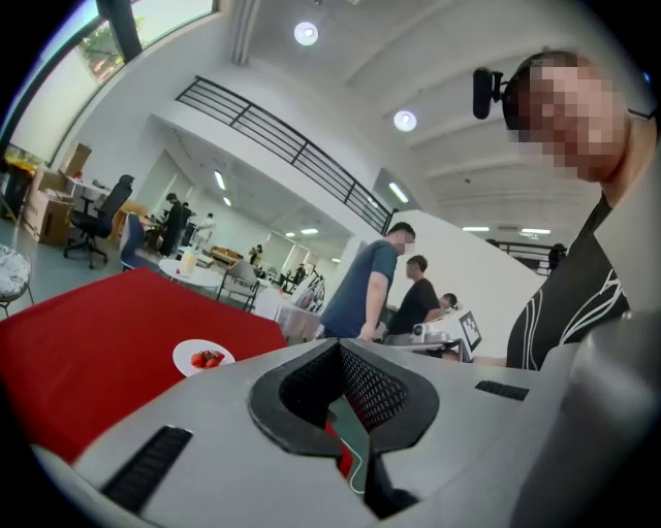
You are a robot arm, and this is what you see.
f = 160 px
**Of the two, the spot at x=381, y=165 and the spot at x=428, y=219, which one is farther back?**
spot at x=381, y=165

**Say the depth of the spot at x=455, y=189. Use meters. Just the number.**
4.44

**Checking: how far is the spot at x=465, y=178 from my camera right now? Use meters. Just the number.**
3.85

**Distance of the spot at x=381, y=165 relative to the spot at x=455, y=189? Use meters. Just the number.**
2.92

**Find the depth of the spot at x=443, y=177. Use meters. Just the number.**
4.37

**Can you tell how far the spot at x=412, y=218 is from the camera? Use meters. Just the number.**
3.58

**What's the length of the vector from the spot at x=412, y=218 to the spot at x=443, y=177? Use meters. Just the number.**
2.70

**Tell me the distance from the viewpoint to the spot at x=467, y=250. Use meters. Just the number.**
2.25

